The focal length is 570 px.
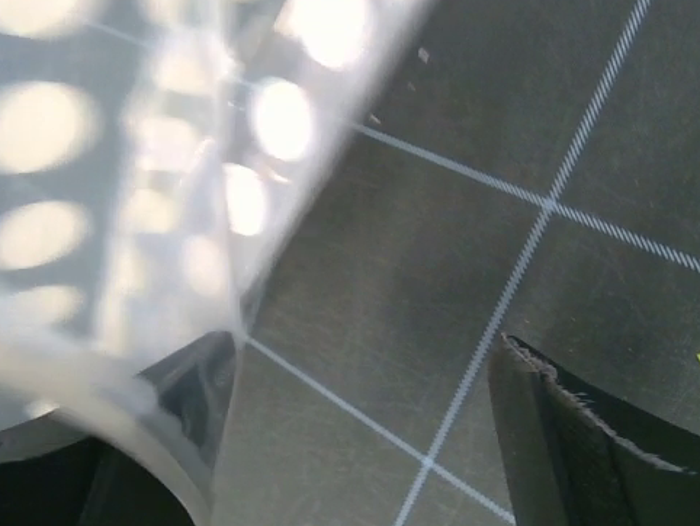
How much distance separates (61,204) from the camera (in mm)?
341

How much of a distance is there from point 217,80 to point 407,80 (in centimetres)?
10.1

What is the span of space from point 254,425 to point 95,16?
24.5 cm

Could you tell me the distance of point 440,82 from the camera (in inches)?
8.49

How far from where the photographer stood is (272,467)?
25.9cm

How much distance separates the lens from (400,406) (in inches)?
8.83

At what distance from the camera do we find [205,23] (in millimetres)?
280

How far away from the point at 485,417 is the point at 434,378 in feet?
0.079

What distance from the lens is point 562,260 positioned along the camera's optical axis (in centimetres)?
19.2

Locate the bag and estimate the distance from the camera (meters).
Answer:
[106, 121], 0.323 meters

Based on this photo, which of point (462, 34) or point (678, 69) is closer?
point (678, 69)

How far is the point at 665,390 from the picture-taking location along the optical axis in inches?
6.87

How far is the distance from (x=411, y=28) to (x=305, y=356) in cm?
14.2

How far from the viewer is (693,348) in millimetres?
171

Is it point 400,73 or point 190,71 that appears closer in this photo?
point 400,73

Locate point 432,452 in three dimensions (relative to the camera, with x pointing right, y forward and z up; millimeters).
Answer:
(32, 217, -73)

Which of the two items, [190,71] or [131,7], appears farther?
[131,7]

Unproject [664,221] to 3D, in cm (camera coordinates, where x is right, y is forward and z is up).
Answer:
(9.9, 17.5, 1.3)
